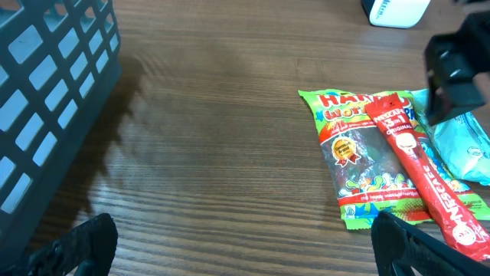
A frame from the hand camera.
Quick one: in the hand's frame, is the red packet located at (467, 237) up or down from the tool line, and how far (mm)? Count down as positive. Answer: 82
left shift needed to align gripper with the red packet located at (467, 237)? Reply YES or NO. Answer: NO
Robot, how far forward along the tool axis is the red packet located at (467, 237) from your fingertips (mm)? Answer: 69
